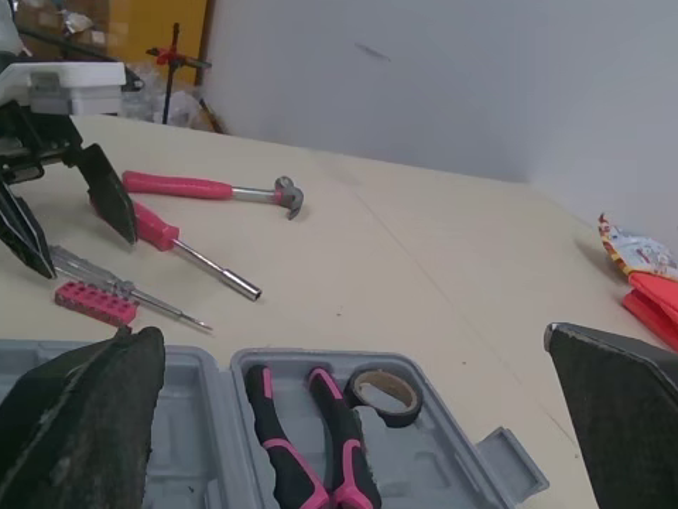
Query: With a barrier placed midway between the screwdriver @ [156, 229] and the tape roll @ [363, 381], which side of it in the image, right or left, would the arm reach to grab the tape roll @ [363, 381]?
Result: Right
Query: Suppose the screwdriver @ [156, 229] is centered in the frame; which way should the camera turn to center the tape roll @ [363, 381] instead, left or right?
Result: Right
